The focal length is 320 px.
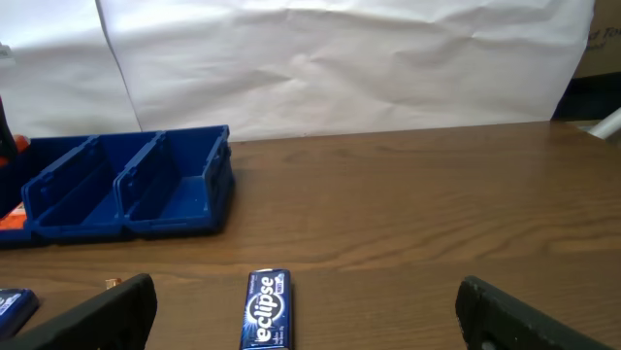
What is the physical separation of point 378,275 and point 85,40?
572 millimetres

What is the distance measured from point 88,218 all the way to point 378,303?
38.6cm

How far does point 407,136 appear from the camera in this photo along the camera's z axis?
24.02 inches

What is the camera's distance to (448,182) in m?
0.462

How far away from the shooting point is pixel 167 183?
1.481ft

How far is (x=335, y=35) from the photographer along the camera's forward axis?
1.730 ft

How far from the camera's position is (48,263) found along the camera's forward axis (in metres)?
0.355

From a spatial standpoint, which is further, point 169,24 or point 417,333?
point 169,24

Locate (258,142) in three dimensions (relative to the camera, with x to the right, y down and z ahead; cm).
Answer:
(-9.7, -6.9, 61.6)

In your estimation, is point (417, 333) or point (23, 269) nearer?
point (417, 333)

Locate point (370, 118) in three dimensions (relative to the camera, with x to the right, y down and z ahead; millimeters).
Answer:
(118, -115, 611)

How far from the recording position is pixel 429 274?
12.41 inches

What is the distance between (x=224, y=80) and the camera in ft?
1.824

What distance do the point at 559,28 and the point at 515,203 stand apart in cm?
36.4

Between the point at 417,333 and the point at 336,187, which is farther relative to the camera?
the point at 336,187

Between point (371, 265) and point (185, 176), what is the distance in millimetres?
325

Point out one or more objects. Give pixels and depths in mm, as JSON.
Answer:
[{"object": "white sheet", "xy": [339, 58], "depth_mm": 548}]

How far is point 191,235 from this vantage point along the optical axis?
385mm
